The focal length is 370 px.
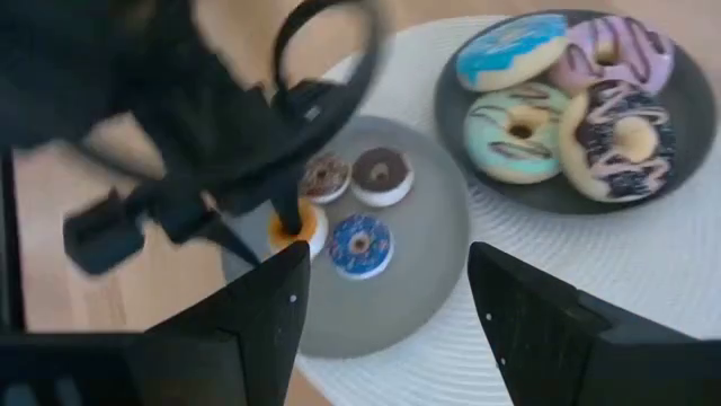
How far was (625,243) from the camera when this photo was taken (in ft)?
0.817

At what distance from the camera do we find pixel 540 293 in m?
0.073

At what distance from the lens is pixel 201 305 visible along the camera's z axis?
0.067 m

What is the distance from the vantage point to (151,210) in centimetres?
20.0

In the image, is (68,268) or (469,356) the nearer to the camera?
(469,356)

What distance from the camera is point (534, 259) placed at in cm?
25.7

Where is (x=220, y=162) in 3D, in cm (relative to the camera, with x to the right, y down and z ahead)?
(-6.7, -2.0, 17.4)

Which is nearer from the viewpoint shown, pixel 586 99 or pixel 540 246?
pixel 586 99

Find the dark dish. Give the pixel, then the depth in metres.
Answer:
(681,169), 0.247 metres

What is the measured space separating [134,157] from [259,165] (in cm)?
28.8

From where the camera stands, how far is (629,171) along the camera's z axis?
0.229 m

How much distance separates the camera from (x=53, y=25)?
4.30 inches

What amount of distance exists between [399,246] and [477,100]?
132mm

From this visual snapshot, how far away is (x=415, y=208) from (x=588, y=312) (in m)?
0.224

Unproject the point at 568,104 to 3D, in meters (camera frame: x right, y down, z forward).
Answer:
(0.153, -0.074, 0.269)

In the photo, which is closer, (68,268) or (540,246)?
(540,246)

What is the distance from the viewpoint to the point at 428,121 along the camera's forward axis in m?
0.325

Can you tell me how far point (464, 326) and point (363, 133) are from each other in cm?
17.4
